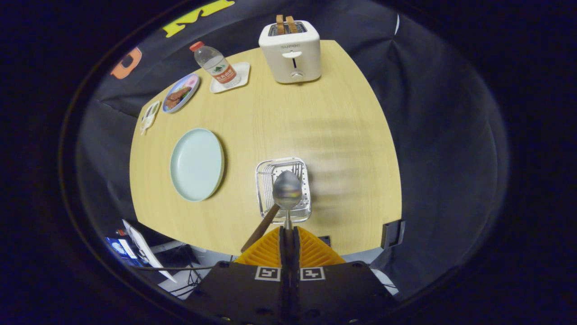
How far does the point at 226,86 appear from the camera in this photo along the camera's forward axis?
1.117ft

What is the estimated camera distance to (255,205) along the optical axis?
1.013 ft

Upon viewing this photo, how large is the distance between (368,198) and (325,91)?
1.049 feet

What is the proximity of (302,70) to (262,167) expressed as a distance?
0.897 feet

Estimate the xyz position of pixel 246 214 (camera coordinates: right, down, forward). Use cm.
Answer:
(-10.8, 13.0, 30.8)

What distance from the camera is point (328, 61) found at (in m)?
0.34

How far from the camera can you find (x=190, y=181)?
12.88 inches

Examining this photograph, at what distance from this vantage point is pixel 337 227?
0.932 feet

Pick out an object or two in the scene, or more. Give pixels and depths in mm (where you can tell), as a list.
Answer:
- wooden bench (342, 126): 312 mm
- water bottle (215, 64)
- brown wooden handle (261, 228)
- small dish (180, 92)
- wire cutlery holder (266, 174)
- metal spoon (287, 189)

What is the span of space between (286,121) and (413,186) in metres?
0.38

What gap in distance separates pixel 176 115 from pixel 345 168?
0.59 m

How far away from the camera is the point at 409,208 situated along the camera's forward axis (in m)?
0.27

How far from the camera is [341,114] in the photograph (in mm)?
316

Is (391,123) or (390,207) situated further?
(391,123)

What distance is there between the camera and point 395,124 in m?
0.32

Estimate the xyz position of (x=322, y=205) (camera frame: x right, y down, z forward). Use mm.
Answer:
(62, 98, 295)

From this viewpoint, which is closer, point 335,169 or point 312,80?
point 335,169
